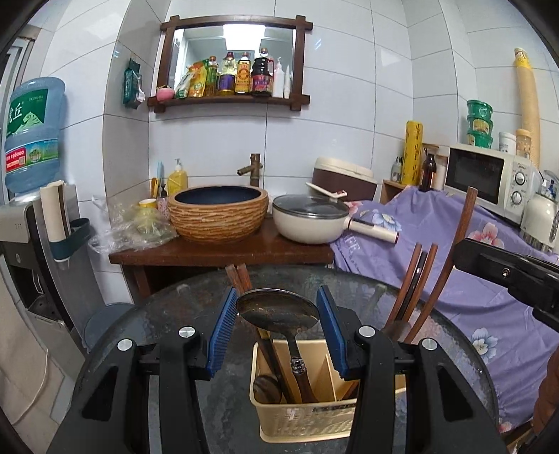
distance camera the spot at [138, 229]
I'd estimate 661 millimeters.
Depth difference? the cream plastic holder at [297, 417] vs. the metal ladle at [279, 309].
Roughly 22 millimeters farther from the camera.
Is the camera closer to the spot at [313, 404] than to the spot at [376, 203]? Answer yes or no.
yes
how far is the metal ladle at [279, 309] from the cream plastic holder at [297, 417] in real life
That's roughly 121 millimeters.
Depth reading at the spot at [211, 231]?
Depth: 671 millimeters.
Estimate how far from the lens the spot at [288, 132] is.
It's about 1003 millimeters away.
